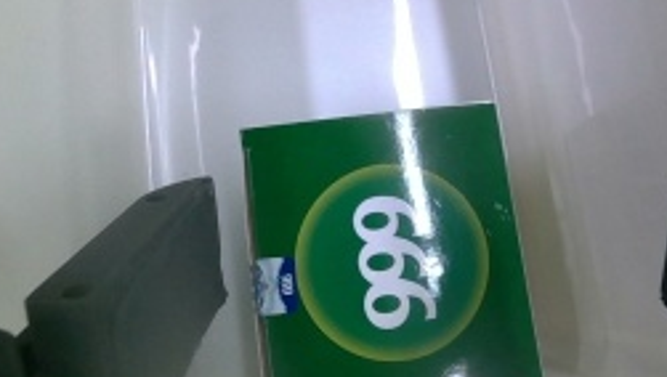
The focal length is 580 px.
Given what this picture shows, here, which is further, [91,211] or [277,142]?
[91,211]

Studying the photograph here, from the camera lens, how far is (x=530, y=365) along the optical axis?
157mm

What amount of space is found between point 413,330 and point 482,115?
0.215 feet

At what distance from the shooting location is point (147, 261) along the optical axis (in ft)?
0.254

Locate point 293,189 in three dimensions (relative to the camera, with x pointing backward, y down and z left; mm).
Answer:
(-166, 0, 11)

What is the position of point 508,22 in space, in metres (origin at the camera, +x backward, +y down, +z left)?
(-0.235, -0.070, -0.074)

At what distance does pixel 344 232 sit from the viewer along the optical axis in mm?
164

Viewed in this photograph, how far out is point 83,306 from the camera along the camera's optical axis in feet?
0.221

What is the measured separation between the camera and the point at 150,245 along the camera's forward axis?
0.260 feet

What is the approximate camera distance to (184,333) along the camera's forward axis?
0.289ft

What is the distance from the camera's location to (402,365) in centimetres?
15.8

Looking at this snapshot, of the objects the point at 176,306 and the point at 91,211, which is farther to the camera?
the point at 91,211

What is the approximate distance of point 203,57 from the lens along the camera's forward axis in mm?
255

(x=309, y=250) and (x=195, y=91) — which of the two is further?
(x=195, y=91)

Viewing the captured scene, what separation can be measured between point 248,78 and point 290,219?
4.21 inches

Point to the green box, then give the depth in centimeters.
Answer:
[389,264], 16.2 centimeters

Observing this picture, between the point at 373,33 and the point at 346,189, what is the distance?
0.369 ft

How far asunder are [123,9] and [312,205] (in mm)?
138
